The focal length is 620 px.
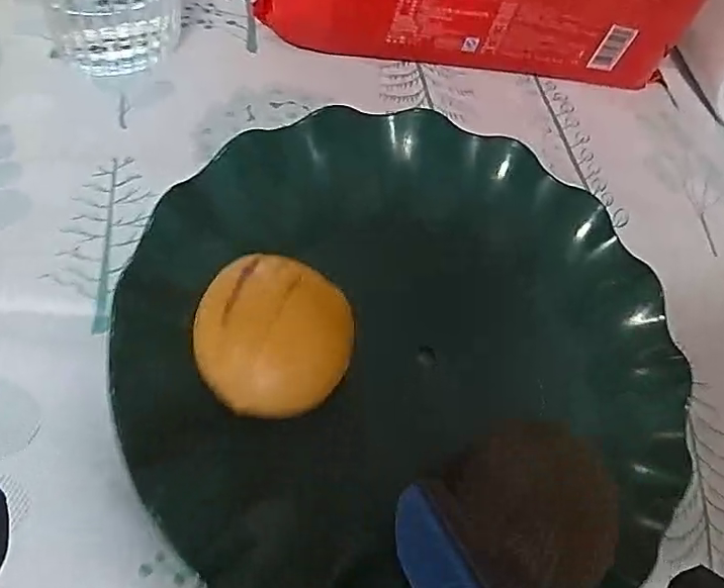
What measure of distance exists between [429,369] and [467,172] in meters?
0.10

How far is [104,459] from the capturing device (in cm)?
20.6

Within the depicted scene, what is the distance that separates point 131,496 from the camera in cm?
20.2

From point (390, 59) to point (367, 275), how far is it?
0.16 metres

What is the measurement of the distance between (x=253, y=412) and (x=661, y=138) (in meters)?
0.34

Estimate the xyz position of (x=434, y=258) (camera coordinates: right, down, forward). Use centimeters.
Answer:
(3.3, -1.6, 27.7)

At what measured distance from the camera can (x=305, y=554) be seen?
195 millimetres

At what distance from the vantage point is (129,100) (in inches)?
11.86

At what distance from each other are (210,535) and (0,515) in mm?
97

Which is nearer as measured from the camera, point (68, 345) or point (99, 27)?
point (68, 345)

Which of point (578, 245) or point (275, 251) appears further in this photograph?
point (578, 245)

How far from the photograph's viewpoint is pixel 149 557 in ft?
0.63

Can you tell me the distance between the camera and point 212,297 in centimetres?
19.2

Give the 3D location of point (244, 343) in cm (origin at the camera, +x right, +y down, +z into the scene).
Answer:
(-3.7, 1.5, 19.1)

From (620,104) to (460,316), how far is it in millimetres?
240

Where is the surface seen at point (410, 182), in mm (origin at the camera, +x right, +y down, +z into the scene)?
(24, -52, 290)

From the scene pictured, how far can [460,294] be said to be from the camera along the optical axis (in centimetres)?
27.0

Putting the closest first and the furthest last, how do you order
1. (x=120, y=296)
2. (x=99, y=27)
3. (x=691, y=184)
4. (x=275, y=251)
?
(x=120, y=296)
(x=275, y=251)
(x=99, y=27)
(x=691, y=184)

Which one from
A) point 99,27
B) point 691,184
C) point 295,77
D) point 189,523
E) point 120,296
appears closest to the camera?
point 189,523

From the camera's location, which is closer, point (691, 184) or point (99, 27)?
point (99, 27)

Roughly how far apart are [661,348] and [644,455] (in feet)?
0.17

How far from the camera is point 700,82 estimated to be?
424 millimetres

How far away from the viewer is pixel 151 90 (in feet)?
1.01
